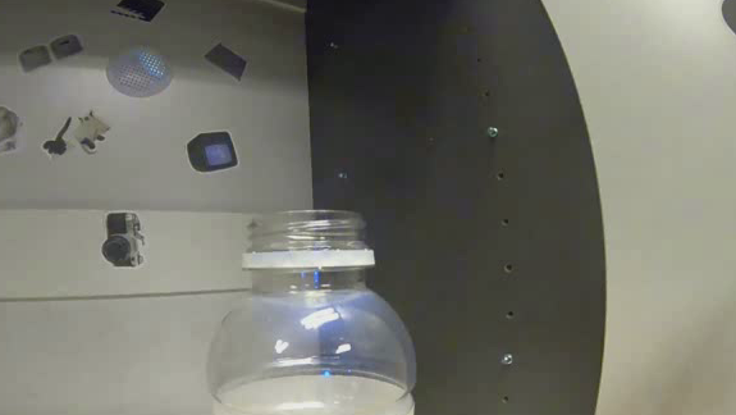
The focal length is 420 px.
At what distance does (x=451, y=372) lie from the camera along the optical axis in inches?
9.90

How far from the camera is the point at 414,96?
12.03 inches

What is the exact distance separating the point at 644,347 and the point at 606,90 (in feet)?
0.486

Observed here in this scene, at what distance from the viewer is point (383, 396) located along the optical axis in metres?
0.098

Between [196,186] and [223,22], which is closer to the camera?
[196,186]

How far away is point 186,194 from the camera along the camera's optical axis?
0.306 meters

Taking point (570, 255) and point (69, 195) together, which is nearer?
point (570, 255)

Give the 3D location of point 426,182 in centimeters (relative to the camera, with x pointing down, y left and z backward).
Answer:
(-2.1, -4.2, -29.0)

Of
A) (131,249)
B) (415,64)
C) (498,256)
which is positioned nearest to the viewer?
(498,256)

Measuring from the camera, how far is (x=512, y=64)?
23.9cm

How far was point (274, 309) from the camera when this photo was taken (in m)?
0.104

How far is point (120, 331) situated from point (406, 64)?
32.3 cm

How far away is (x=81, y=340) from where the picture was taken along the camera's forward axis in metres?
0.225

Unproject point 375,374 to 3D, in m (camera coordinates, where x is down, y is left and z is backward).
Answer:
(0.050, -0.003, -0.100)

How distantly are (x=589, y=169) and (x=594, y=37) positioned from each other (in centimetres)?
8.8

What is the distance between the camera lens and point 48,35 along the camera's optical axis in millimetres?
249

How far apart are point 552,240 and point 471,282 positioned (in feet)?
0.209

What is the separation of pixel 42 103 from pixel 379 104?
0.280 metres

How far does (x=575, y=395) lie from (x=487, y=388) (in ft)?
0.207

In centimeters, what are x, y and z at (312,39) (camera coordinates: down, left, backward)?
(-21.9, 5.5, -42.6)

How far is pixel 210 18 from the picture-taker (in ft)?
1.196

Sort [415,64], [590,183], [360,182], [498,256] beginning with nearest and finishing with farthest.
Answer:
[590,183] < [498,256] < [415,64] < [360,182]
